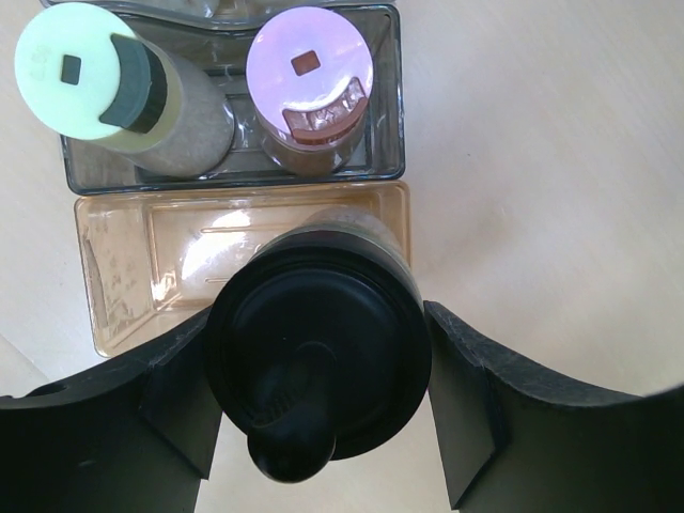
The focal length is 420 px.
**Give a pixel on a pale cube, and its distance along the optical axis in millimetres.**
I can't answer that: there isn't a pale cube in the photo.

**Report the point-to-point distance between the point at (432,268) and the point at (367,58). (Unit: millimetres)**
~157 mm

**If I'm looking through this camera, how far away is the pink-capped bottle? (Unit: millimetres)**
Depth: 149 mm.

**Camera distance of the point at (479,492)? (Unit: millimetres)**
It's about 85 mm away.

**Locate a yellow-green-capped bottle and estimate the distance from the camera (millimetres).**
(87,70), 144 mm

